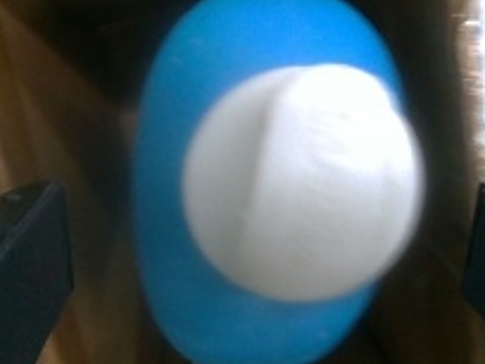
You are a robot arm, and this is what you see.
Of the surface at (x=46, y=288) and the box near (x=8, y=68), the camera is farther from the box near (x=8, y=68).
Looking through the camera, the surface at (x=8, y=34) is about 12.9 cm away.
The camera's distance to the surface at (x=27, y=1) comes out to 15.0 cm.
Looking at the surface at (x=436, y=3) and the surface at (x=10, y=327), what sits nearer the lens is the surface at (x=10, y=327).
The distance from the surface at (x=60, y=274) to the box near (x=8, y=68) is 6.0 cm.
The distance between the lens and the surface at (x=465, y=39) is 10.2 cm.
